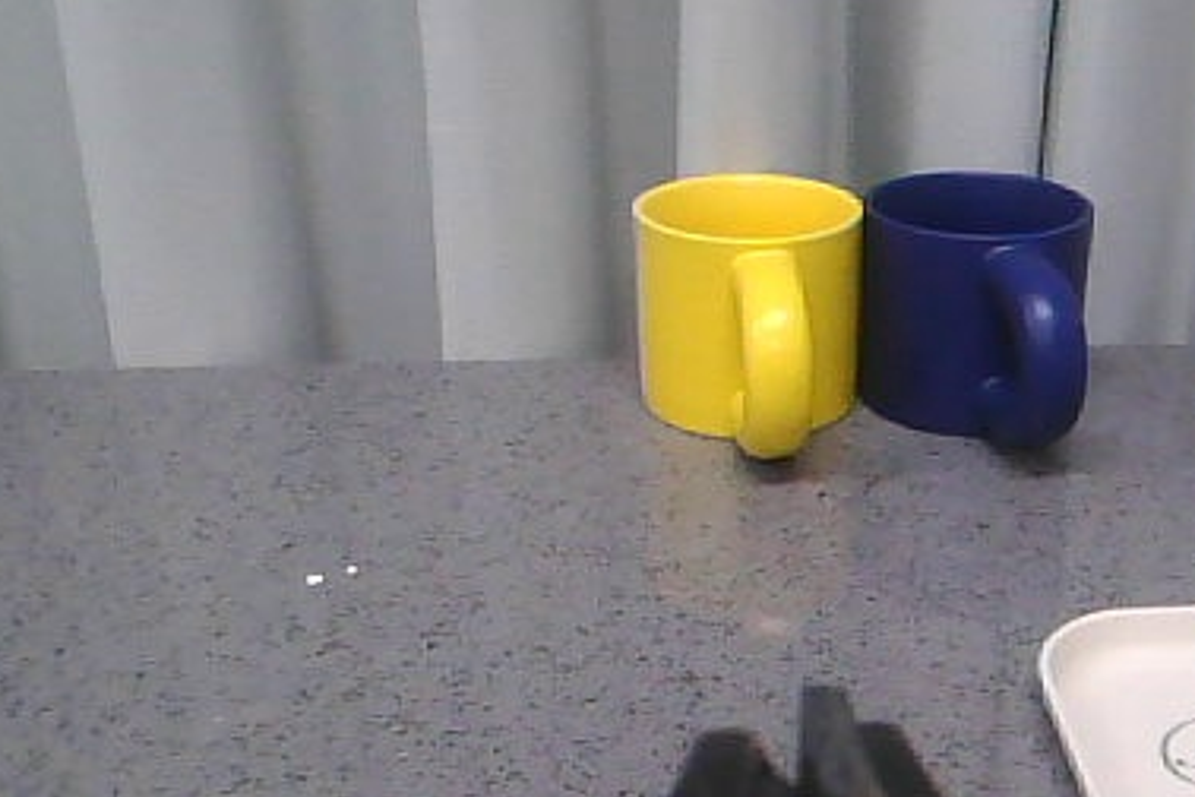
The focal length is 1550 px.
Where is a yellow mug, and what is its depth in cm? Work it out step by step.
Position in the image: (747, 254)
Opposite edges: (640, 316), (855, 316)
Span in pixels = 855 − 640 = 215 px
Physical span ≈ 8.4 cm
Depth = focal length × physical span ÷ span in pixels = 1550 × 8.4 ÷ 215 = 60.6 cm
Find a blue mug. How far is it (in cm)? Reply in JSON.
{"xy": [972, 343], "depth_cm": 58.4}
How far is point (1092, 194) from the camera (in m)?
0.65
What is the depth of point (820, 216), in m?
0.62
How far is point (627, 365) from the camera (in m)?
0.67
